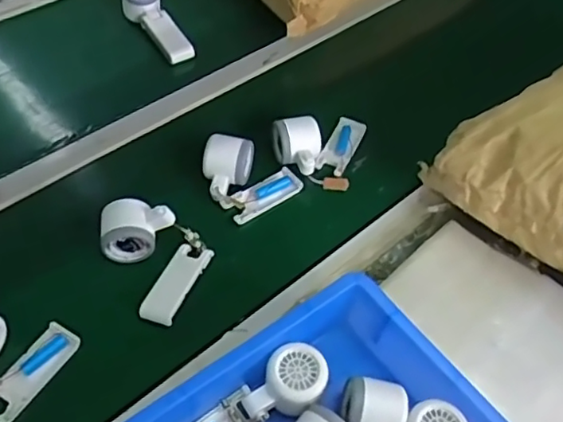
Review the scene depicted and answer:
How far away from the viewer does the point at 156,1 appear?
92.5cm

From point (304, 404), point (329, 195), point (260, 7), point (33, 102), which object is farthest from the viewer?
point (260, 7)

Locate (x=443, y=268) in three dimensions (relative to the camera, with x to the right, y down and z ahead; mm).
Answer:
(185, 66, 676)

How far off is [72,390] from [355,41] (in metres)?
0.703

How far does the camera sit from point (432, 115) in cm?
86.8

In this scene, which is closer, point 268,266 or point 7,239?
point 268,266

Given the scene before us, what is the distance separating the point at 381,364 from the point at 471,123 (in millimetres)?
286

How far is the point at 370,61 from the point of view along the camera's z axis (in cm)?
101.2

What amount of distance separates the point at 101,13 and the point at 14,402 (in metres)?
0.640

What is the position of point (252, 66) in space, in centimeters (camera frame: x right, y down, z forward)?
(-4.4, -22.2, 90.7)

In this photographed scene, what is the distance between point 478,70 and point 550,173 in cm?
42.5

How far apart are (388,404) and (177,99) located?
0.533 metres

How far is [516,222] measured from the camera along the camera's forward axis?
0.662m

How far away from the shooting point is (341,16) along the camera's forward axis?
0.961 m

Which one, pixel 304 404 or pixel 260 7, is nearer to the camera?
pixel 304 404

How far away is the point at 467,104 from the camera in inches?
33.29

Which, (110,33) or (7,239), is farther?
(110,33)

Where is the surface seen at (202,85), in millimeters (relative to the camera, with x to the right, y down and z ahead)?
(-117, -187, 881)

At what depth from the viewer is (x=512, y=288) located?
2.156 feet

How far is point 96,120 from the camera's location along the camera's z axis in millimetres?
853

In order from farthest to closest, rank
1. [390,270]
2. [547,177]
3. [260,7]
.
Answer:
[260,7] → [390,270] → [547,177]

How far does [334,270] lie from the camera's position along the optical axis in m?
0.695

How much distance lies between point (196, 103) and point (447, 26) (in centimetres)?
54.7
